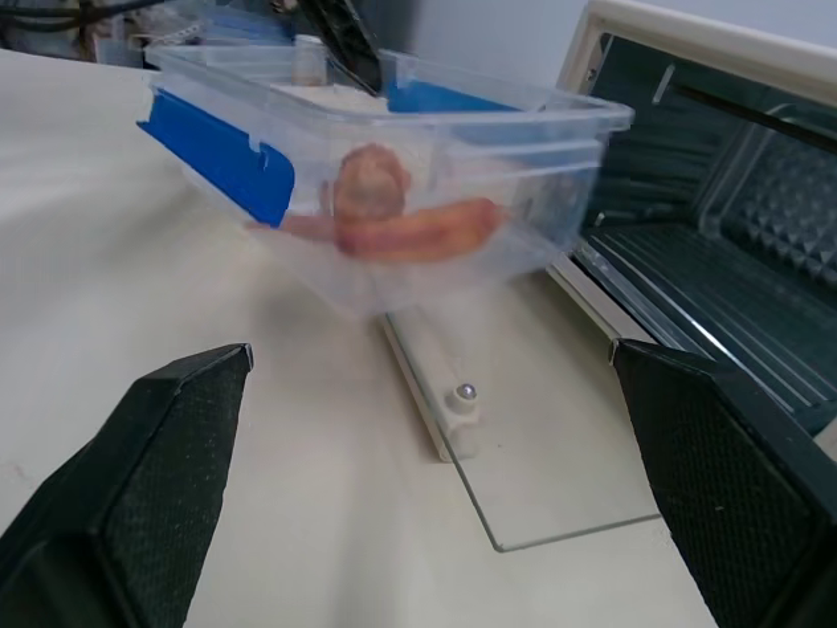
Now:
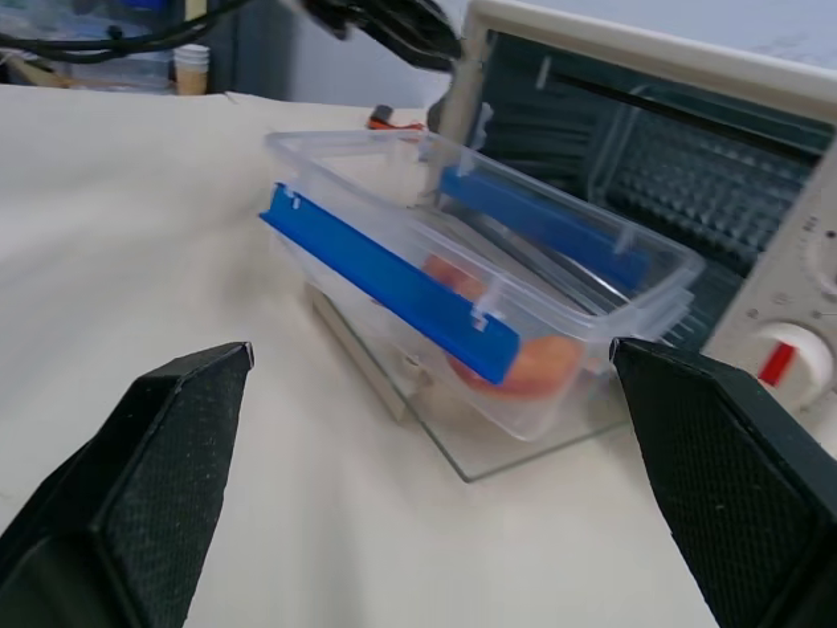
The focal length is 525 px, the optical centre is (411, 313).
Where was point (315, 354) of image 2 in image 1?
[363, 370]
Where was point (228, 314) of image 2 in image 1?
[284, 315]
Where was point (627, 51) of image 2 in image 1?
[766, 65]
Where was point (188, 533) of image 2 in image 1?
on the gripper
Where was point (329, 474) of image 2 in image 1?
[348, 509]
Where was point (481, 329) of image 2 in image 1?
moved
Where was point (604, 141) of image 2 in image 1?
[728, 165]
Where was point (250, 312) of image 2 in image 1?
[307, 315]
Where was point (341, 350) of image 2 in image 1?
[391, 369]
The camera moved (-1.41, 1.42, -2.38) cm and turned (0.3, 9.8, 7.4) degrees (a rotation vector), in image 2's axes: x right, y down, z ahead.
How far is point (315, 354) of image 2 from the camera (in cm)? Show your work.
In image 1: (363, 370)
Lens distortion: small
Without the rotation = (363, 370) rotated by (-0.3, -9.8, -7.4) degrees = (279, 386)
Parallax in x = 279 − 315 = -36 px
Pixels from centre = 279 − 411 = -132 px
Depth = (focal length × move right − pixels from centre × move ahead) ÷ parallax = (525 × (-1.41) − (-132) × (-2.38)) ÷ (-36) = (-740.25 − 314.16) ÷ (-36) = -1054.41 ÷ (-36) = 29.3 cm
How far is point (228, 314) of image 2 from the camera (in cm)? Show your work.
In image 1: (284, 315)
Lens distortion: small
Without the rotation = (284, 315) rotated by (-0.3, -9.8, -7.4) degrees = (186, 341)
Parallax in x = 186 − 228 = -42 px
Pixels from centre = 186 − 411 = -225 px
Depth = (focal length × move right − pixels from centre × move ahead) ÷ parallax = (525 × (-1.41) − (-225) × (-2.38)) ÷ (-42) = (-740.25 − 535.5) ÷ (-42) = -1275.75 ÷ (-42) = 30.4 cm
